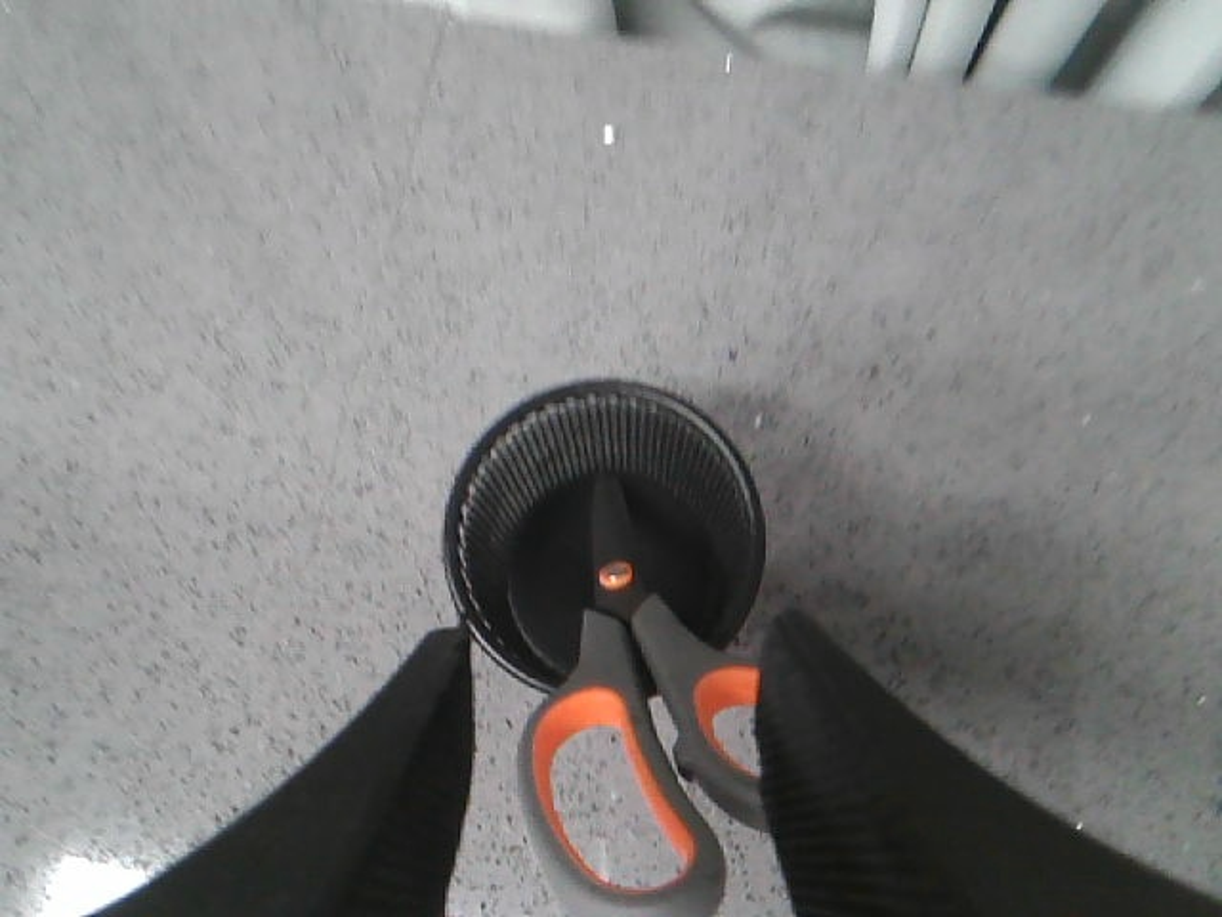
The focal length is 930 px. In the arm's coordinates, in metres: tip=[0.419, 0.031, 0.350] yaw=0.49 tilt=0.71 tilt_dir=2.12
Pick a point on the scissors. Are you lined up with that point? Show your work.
Scissors: at (701, 682)
Where the gripper would land, going straight down: (644, 732)
Offset right in the picture ≈ 0.014 m
Offset up in the picture ≈ 0.011 m
Picture right, in the arm's axes = (cos(yaw), sin(yaw)) = (cos(0.49), sin(0.49)) = (0.882, 0.471)
Picture up, in the arm's axes = (-sin(yaw), cos(yaw)) = (-0.471, 0.882)
Move = offset right × picture right + offset up × picture up = 0.014 × (0.882, 0.471) + 0.011 × (-0.471, 0.882) = (0.007, 0.016) m
Target = tip + move = (0.419, 0.031) + (0.007, 0.016) = (0.426, 0.047) m
Length of the move = √(0.007² + 0.016²) = 0.017 m
Lined up (within 0.02 m)? 0.017 < 0.02, so yes
